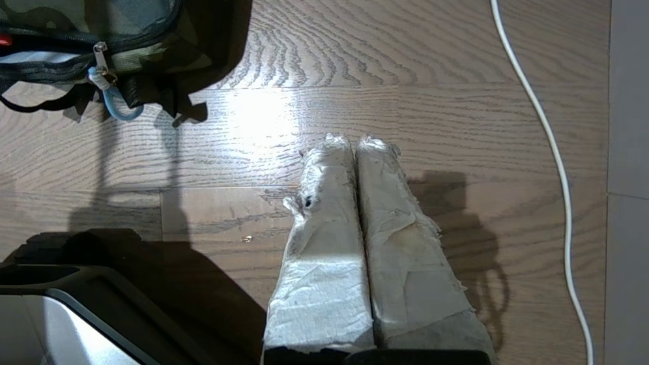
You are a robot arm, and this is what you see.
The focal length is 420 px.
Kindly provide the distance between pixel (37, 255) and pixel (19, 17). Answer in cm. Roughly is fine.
Roughly 25 centimeters.

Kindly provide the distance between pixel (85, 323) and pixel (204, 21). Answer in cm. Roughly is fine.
Roughly 32 centimeters.

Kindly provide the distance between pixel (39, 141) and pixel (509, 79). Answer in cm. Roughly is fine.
Roughly 64 centimeters.

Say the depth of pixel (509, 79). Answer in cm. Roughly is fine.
Roughly 55 centimeters.

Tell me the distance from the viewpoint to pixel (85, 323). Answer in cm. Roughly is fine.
Roughly 32 centimeters.

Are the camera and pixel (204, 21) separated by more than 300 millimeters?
Yes.

